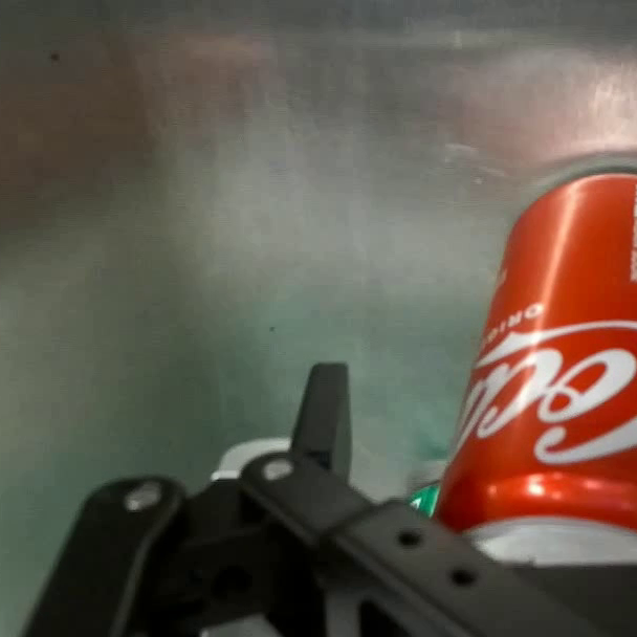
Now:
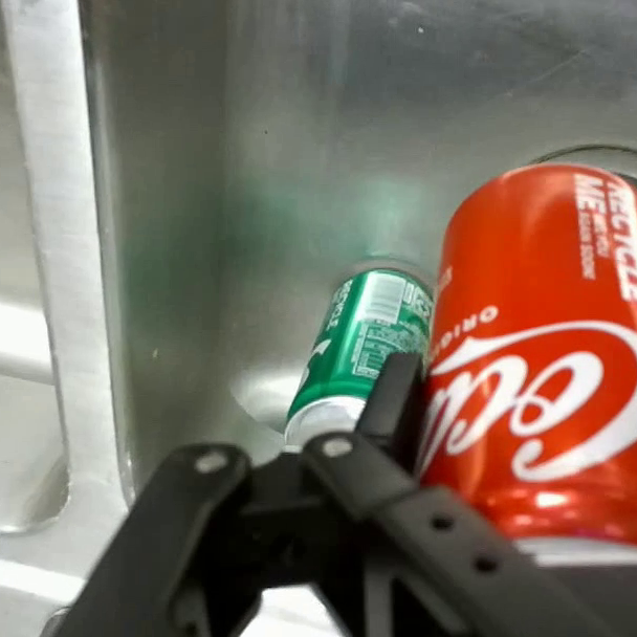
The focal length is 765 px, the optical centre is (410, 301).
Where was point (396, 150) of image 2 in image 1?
[463, 337]
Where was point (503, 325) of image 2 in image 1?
moved
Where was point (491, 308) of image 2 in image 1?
moved
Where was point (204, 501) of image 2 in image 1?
on the gripper
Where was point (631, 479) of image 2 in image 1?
moved
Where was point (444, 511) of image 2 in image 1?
on the gripper
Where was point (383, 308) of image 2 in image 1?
hidden
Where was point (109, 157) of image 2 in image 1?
out of view
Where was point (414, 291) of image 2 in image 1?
hidden
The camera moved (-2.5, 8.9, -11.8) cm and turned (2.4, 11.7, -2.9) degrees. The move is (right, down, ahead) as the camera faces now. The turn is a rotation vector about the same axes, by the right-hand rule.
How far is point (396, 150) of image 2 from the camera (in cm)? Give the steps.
In image 1: (463, 337)
Lens distortion: small
Corrected for the turn = (463, 337) rotated by (-2.4, -11.7, 2.9) degrees = (303, 368)
Parallax in y = 368 − 150 = 218 px
Pixels from centre = 368 − 301 = 67 px
Depth = (focal length × move down − pixels from centre × move ahead) ÷ parallax = (765 × 8.9 − 67 × (-11.8)) ÷ 218 = (6808.5 − (-790.6)) ÷ 218 = 7599.1 ÷ 218 = 34.9 cm
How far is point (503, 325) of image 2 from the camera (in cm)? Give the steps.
In image 1: it moved, so can't triangulate
Estimated depth ≈ 14.4 cm
